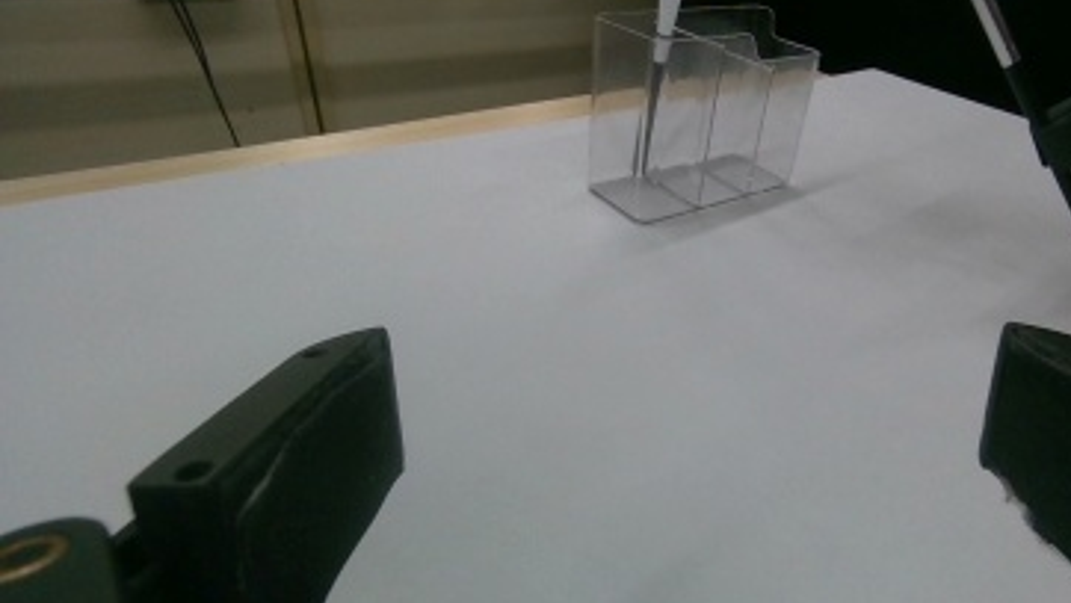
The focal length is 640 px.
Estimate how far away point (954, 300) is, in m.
0.33
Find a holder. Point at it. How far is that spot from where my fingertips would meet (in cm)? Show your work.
Where the fingertips would meet: at (683, 353), depth ≈ 11.4 cm
Holder: at (699, 116), depth ≈ 34.2 cm
Forward = object depth - fingertip depth = 34.2 - 11.4 = 22.8 cm
Right of the fingertips ≈ 2.8 cm
Down from the fingertips ≈ -11.1 cm
Straight-line distance = sqrt(forward^2 + right^2 + down^2) = sqrt(22.8^2 + 2.8^2 + (-11.1)^2) = 25.5 cm
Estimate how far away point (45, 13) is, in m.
1.04
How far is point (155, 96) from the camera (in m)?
1.18
